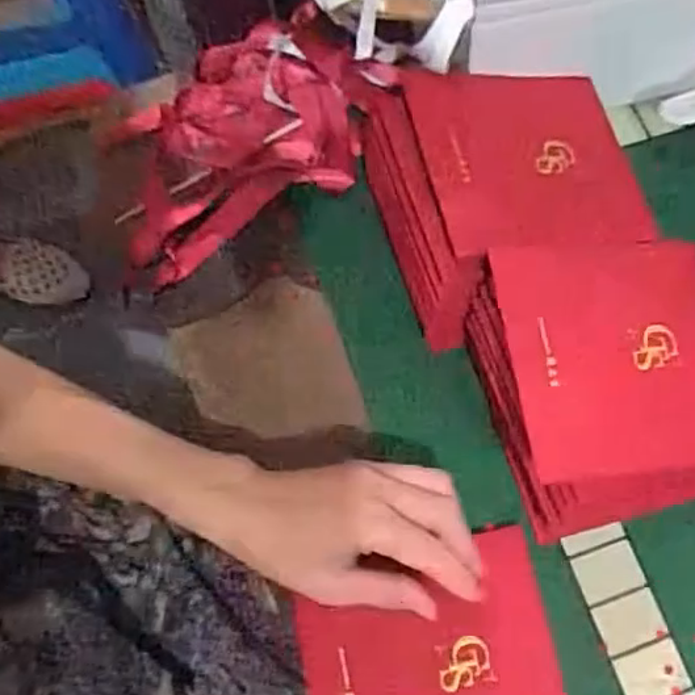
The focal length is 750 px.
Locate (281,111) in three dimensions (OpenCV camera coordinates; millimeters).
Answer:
(-43, -167, 574)

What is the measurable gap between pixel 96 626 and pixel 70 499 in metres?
0.087

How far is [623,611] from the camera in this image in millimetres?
416

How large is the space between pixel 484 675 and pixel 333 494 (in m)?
0.138

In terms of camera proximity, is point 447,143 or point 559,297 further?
point 447,143

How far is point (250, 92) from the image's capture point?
0.570m

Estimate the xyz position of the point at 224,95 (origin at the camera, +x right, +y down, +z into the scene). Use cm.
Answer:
(-8.4, -17.6, 57.4)

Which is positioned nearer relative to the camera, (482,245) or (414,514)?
(414,514)

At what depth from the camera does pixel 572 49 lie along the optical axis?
1.653 feet

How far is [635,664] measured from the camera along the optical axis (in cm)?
40.1

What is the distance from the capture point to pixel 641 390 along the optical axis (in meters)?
0.404

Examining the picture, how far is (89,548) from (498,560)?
0.283 metres

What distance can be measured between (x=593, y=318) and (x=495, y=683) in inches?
8.42

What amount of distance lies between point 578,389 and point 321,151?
28.1cm

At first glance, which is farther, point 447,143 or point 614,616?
point 447,143

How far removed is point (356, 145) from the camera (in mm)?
572

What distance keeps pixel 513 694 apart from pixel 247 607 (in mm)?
221

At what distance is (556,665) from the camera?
0.406m

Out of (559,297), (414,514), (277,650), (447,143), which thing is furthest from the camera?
(277,650)

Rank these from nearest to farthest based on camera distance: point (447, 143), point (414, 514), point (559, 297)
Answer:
1. point (414, 514)
2. point (559, 297)
3. point (447, 143)

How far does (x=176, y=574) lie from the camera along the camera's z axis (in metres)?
0.543

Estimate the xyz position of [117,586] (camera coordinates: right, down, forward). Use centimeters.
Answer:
(-15.5, 16.7, 52.8)

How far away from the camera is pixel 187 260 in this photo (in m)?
0.535
